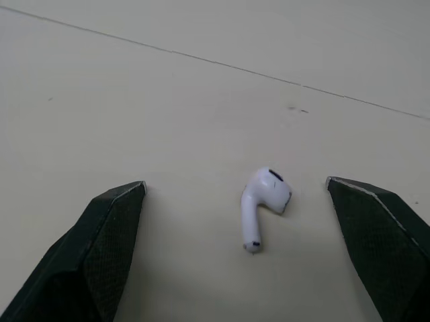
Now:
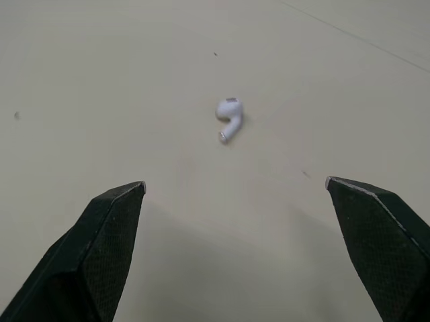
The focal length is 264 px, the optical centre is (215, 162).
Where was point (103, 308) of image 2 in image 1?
on the gripper
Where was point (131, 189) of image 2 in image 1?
on the gripper
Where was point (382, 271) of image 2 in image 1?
on the gripper
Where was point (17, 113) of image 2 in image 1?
out of view
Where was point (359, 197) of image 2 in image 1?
on the gripper
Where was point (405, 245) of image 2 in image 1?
on the gripper
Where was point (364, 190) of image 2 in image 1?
on the gripper
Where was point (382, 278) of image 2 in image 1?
on the gripper
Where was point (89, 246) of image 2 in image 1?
on the gripper
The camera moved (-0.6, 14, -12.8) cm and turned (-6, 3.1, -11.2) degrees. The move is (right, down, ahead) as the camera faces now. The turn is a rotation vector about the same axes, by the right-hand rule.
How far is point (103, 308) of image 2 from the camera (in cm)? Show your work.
Same point in image 1: it moves with the camera, so can't triangulate
Estimated depth ~ 6.4 cm
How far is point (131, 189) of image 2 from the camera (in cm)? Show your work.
Same point in image 1: it moves with the camera, so can't triangulate
Estimated depth ~ 8.8 cm
